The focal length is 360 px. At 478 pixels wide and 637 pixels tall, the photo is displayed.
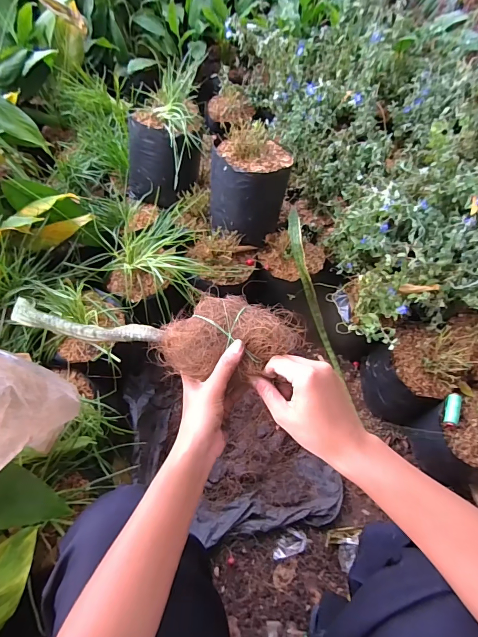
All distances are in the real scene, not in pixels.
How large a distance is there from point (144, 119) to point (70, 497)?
703 mm

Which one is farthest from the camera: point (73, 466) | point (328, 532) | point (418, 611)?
point (328, 532)

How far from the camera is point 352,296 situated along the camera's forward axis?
0.729 m

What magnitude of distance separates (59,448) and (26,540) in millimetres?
111

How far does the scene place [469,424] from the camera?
0.603m

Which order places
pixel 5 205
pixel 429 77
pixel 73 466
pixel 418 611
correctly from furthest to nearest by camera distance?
pixel 429 77 → pixel 5 205 → pixel 73 466 → pixel 418 611

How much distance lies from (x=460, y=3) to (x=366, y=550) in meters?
1.690

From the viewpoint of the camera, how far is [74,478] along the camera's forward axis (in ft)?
1.787

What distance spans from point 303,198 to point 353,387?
18.93 inches

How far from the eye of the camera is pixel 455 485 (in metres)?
0.694

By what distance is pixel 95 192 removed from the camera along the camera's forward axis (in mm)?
880

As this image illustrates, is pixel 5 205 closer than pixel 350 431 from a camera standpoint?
No

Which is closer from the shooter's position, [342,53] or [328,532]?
[328,532]

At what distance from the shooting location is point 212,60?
114.7 centimetres

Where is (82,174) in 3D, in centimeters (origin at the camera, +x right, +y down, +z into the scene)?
(-35.8, -33.0, 82.8)

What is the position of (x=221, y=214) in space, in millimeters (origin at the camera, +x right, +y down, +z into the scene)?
(-35, -212, 734)

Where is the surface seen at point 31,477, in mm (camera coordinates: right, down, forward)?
(-234, 180, 407)

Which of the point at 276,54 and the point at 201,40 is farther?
the point at 201,40

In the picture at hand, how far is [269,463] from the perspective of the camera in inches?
28.01

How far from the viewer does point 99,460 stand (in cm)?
58.1

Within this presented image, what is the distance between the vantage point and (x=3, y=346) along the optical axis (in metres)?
0.647

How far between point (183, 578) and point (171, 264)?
1.720 feet

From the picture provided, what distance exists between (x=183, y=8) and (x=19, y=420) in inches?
49.58
